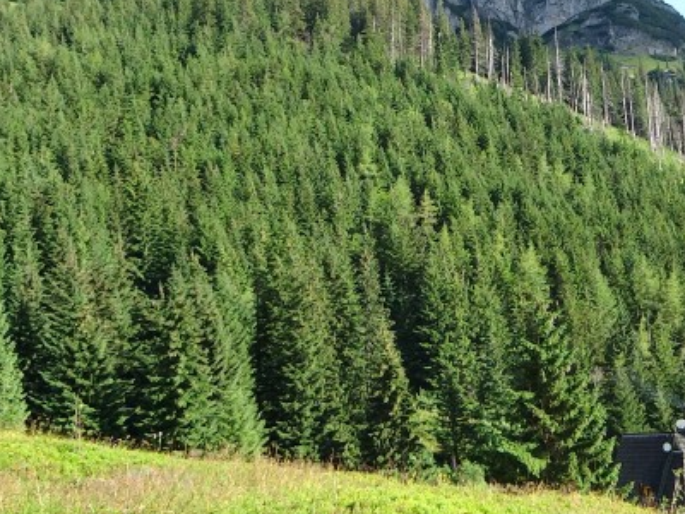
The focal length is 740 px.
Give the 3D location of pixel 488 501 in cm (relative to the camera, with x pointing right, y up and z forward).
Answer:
(330, -545, 1624)

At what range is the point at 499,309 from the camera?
231ft

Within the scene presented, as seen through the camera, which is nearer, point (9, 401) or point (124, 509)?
point (124, 509)

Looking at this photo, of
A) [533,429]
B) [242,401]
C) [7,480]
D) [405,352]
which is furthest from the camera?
[405,352]

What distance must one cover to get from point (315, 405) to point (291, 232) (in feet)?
111

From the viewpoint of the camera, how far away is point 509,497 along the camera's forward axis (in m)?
17.8

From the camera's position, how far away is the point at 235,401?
45.8 metres

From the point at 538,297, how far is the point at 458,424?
12565 millimetres

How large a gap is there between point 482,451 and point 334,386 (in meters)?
11.3

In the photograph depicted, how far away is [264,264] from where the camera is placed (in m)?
74.2

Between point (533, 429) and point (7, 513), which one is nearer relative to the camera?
point (7, 513)

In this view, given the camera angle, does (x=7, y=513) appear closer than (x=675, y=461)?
Yes

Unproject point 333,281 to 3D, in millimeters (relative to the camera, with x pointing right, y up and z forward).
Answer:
(-645, -2375, 70874)

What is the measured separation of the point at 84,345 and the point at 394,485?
34.2 meters

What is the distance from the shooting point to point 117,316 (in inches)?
2063

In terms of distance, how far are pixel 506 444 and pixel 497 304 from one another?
33.0m

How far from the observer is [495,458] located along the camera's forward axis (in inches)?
1620

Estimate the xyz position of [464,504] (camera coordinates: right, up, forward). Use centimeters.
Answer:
(250, -499, 1472)

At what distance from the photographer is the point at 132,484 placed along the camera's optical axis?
14186 mm

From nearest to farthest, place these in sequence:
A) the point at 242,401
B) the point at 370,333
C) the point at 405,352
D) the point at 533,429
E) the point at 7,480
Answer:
the point at 7,480 < the point at 533,429 < the point at 242,401 < the point at 370,333 < the point at 405,352

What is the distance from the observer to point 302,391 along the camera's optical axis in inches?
1968

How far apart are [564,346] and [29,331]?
36.0 meters

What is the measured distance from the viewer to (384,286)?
7923 centimetres
